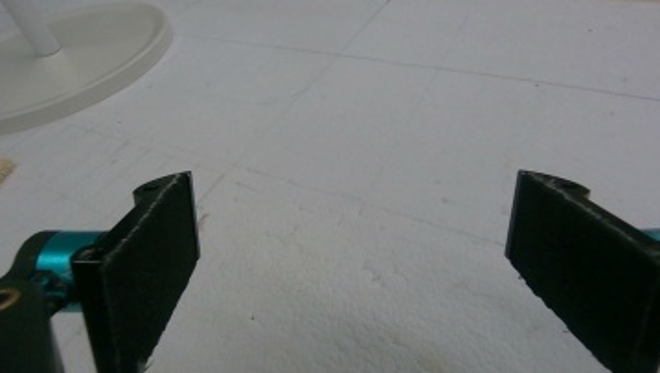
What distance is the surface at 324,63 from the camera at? Approximately 280 mm.
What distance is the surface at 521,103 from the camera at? Approximately 223 mm.
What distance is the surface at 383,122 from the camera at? Approximately 225 mm.
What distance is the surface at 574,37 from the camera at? Approximately 264 mm.
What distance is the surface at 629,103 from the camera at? Approximately 212 mm.
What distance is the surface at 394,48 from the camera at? Approximately 283 mm.
